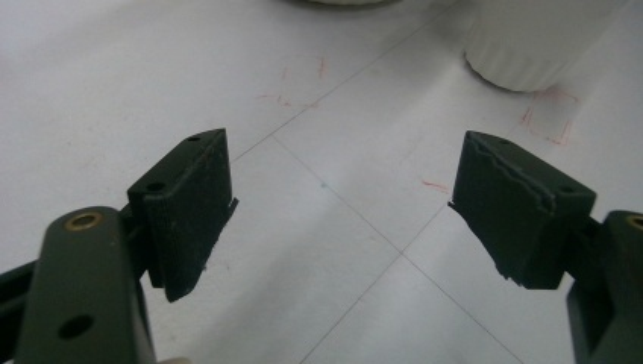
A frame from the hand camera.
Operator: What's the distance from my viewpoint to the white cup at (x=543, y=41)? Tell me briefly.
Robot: Roughly 16.8 cm from the viewpoint.
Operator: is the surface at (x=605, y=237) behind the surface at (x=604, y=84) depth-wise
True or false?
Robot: False.
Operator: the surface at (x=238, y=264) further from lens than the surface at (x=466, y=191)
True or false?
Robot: True.
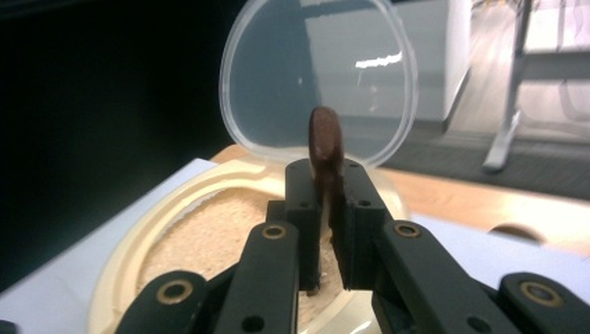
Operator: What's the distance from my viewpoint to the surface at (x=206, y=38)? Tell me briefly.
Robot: Roughly 131.3 cm from the viewpoint.
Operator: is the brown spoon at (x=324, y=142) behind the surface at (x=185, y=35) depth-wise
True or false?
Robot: False.
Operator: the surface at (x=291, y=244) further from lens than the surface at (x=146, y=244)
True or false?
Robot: False.
